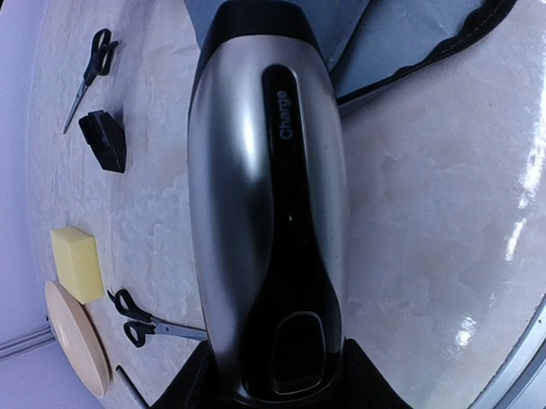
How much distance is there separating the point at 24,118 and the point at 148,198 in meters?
0.494

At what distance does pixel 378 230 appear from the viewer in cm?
12.4

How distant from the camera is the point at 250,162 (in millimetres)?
58

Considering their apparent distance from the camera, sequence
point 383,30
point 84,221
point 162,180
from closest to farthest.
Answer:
point 383,30, point 162,180, point 84,221

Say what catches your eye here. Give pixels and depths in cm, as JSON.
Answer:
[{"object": "round beige plate", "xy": [77, 341], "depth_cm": 39.9}, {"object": "black comb", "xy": [128, 388], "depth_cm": 31.8}, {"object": "black-and-silver electric clipper", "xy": [274, 196], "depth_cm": 5.9}, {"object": "yellow block", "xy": [77, 262], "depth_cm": 26.6}]

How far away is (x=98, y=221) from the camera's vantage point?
0.883ft

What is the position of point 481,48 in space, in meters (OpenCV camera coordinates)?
(0.082, -0.062, 0.088)

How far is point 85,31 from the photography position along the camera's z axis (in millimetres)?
254

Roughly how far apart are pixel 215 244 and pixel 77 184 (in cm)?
31.5

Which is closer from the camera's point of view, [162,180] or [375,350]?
[375,350]

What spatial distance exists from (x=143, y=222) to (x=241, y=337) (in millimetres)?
184

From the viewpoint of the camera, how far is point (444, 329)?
11.2 cm

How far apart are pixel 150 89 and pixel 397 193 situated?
17.8 cm

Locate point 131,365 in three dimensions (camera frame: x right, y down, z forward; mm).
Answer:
(-167, 188, 292)

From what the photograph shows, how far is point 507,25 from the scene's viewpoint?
79 millimetres

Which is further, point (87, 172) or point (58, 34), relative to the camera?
point (58, 34)

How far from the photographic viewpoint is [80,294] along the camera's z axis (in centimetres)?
26.7

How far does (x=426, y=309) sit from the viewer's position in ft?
0.380
